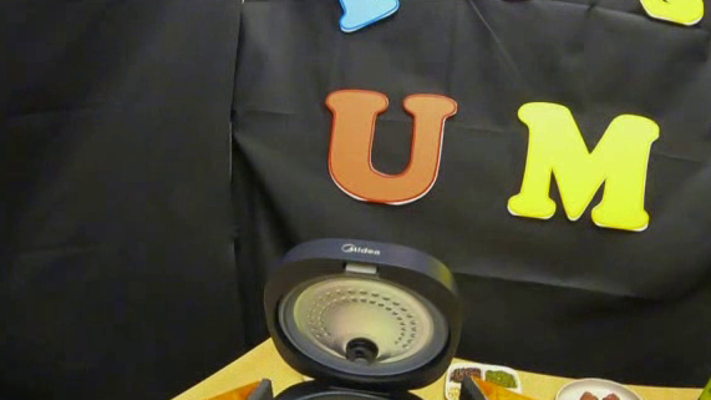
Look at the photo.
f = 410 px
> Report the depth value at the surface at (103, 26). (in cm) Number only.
67
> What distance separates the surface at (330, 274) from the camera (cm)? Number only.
37
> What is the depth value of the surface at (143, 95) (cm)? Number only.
79
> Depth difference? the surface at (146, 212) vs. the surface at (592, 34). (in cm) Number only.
15
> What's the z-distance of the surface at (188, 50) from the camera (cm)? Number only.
86
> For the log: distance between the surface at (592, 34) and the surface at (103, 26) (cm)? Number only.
107
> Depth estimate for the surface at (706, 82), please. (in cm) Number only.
58
